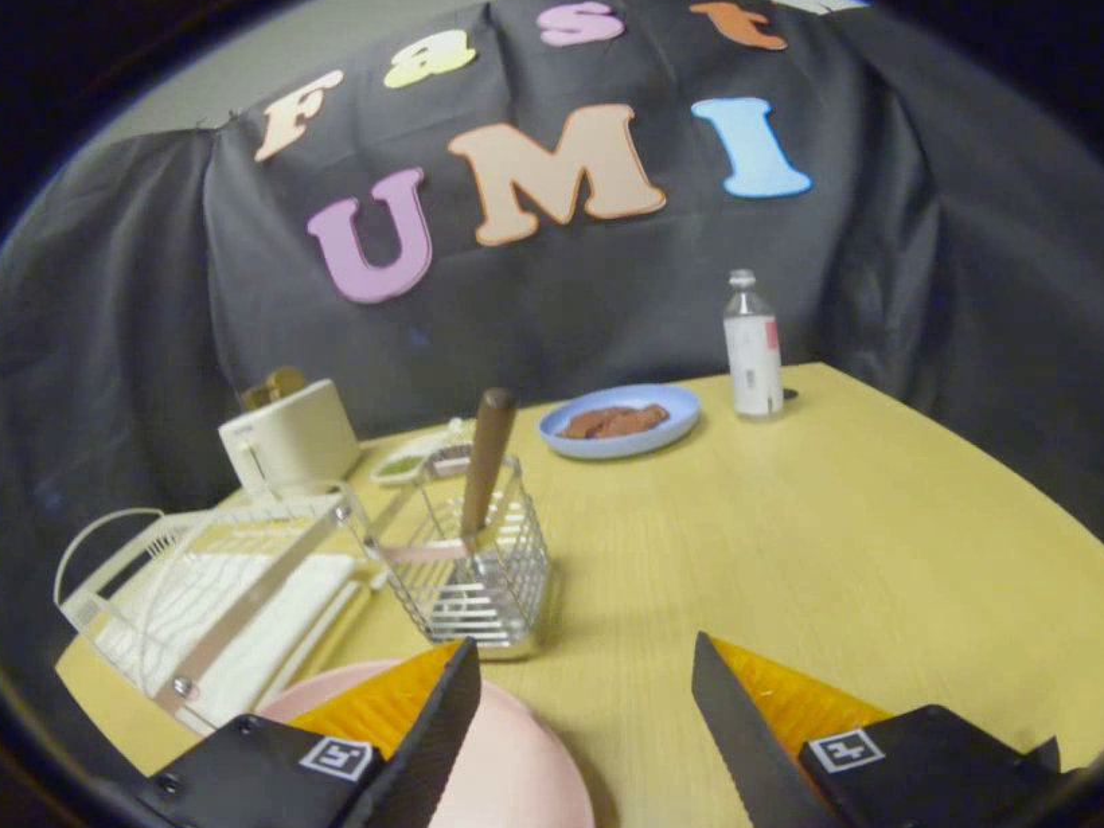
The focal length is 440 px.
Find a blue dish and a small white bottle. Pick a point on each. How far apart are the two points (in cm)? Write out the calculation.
Blue dish: pixel (675, 399), depth ≈ 53.2 cm
Small white bottle: pixel (748, 319), depth ≈ 41.4 cm
Difference across the image ≈ 10.0 cm
Depth difference = 53.2 - 41.4 = 11.8 cm
Straight-line distance = sqrt(difference across the image^2 + depth difference^2) = sqrt(10.0^2 + 11.8^2) = 15.5 cm
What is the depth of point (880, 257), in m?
0.561
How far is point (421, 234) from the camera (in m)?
0.687
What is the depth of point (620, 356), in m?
0.785
